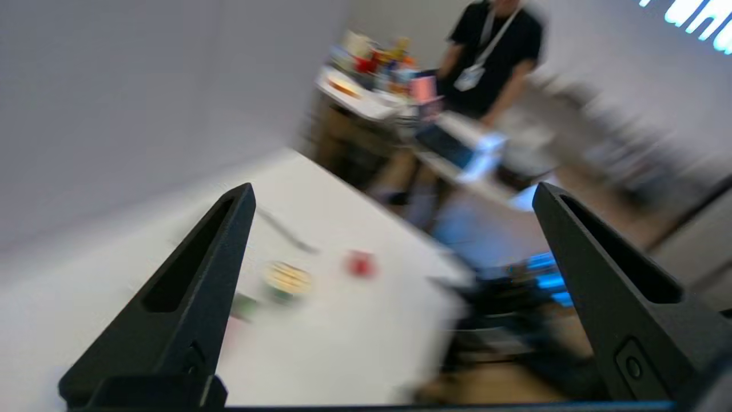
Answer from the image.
distance from camera to the spot at pixel 476,189 - 51.0 in.
depth at the spot at pixel 568,112 - 148.9 in.
camera depth of the spot at pixel 301,220 - 34.1 in.
the spot at pixel 576,257 depth - 3.8 in.
the spot at pixel 103,25-the spot at pixel 568,105 closer to camera - The spot at pixel 103,25.
